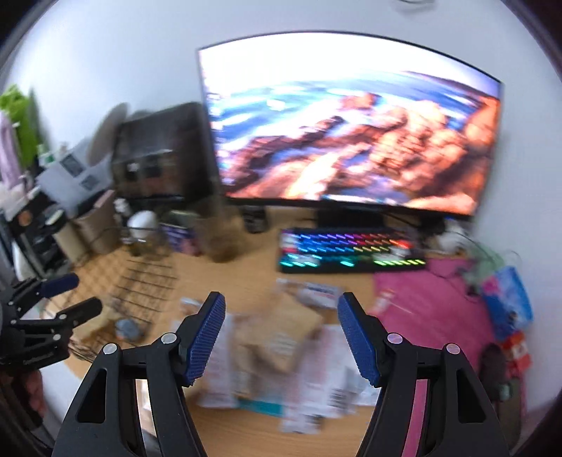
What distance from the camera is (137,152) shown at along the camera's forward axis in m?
0.421

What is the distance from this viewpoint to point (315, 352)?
0.898ft

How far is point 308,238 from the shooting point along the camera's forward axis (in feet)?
1.455

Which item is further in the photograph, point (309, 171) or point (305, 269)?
point (305, 269)

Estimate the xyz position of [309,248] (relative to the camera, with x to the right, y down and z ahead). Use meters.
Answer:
(0.059, 0.023, 0.426)

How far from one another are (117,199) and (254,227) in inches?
16.22

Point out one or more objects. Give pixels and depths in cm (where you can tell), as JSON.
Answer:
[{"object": "large monitor", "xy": [351, 134], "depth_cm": 30.6}, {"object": "tan packet", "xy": [281, 334], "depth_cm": 27.7}, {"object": "wire basket", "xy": [148, 285]}, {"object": "blue bag", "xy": [506, 299]}, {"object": "pink mat", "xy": [432, 316], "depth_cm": 29.2}, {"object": "lit keyboard", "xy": [351, 251], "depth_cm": 40.8}]

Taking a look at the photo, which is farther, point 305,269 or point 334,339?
point 305,269

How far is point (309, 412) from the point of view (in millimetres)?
198

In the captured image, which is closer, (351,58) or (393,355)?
(393,355)

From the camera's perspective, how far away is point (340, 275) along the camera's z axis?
39.9cm

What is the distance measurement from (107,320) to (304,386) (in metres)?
0.371

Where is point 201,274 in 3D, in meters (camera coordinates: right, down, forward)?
(-0.161, 0.078, 0.422)

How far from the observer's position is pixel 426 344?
0.843 ft

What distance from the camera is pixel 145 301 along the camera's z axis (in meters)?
0.368

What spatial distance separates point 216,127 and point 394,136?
0.304 m

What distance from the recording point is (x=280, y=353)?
0.867ft

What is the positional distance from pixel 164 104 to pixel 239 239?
43.6 centimetres
